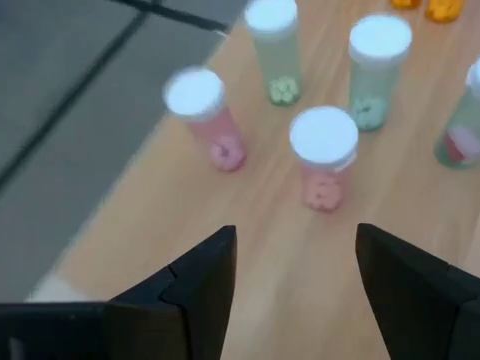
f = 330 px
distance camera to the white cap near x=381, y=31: 141 millimetres
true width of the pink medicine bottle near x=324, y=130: 22 millimetres
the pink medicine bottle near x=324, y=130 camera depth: 125 millimetres
